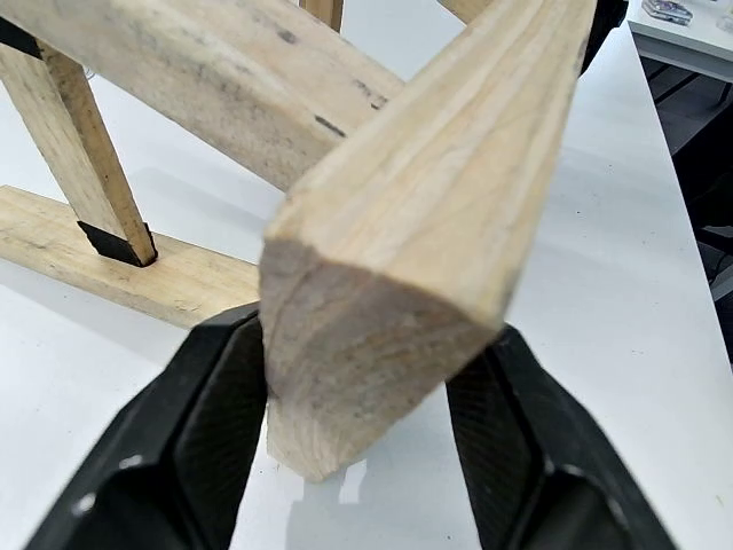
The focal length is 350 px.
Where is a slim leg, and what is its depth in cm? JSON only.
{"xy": [49, 91], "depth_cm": 10.7}
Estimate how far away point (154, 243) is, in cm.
17.9
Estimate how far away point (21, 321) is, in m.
0.166
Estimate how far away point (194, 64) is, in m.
0.066
